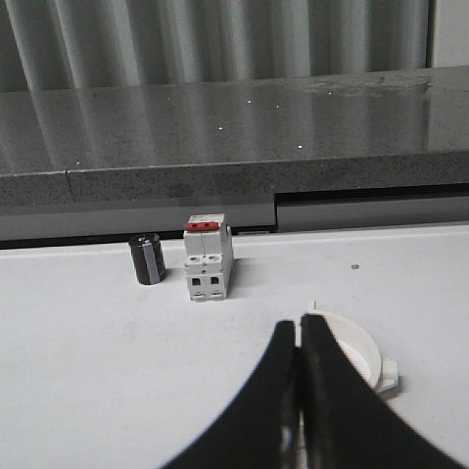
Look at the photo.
More than 0.01 m wide: is that true of the dark cylinder?
Yes
ok so the dark cylinder or the red switch, which is the big one
red switch
Checking: how far is the dark cylinder from my camera right now? In m, please. No need to be exact. Just the number.
0.48
How far into the scene is the red switch, counting from the camera? In m, please. No need to be exact. Just the number.
0.45
